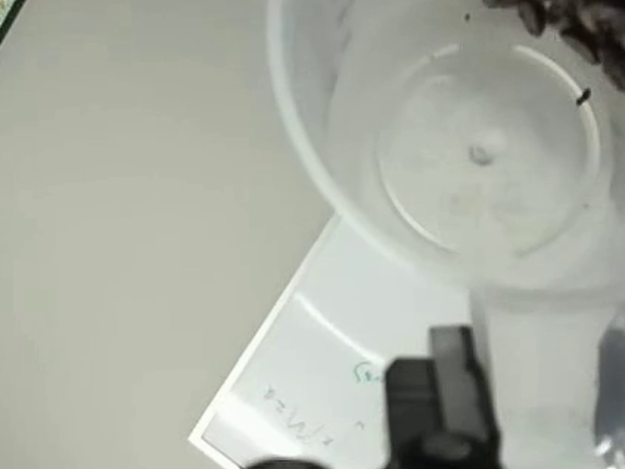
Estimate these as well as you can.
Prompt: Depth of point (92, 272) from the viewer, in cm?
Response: 287.4 cm.

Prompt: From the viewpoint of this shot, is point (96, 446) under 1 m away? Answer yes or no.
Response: No.

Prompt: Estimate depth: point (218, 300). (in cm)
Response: 273.5 cm.

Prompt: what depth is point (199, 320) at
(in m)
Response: 2.756 m.

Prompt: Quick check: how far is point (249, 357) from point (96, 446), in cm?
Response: 52.9 cm.

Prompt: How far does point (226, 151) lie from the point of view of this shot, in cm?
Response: 271.8 cm.

